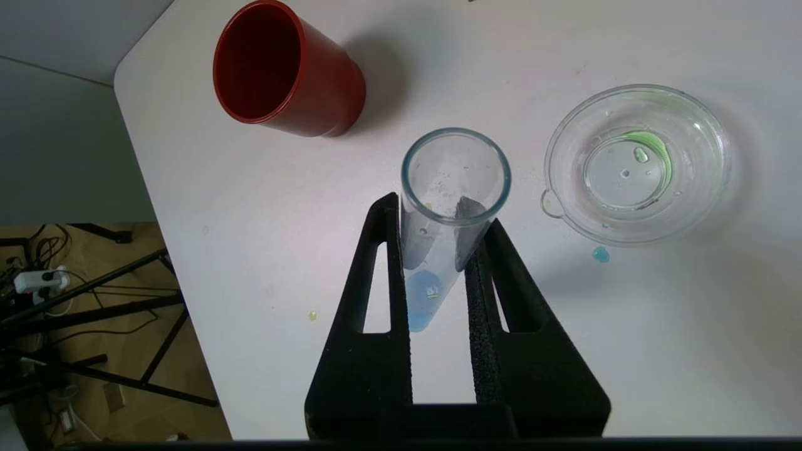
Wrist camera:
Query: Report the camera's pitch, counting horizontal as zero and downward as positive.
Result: 65°
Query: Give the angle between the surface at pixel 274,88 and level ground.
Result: 81°
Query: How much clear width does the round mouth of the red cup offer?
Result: 3.0 inches
